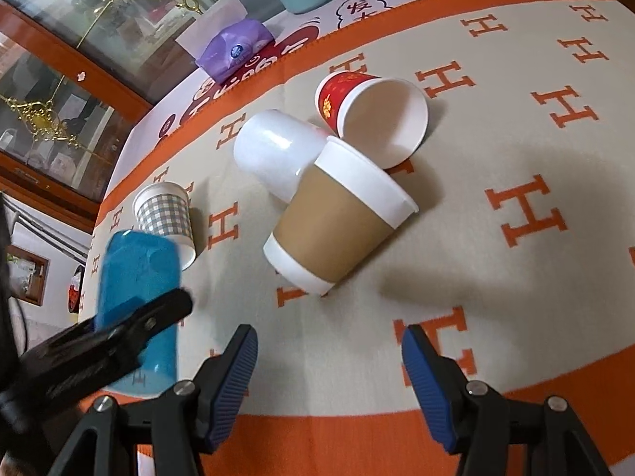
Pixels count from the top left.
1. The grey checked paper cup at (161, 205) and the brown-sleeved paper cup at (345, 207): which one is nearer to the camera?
The brown-sleeved paper cup.
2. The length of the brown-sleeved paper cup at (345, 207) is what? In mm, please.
82 millimeters.
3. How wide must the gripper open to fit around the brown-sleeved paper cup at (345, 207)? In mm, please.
57 millimeters.
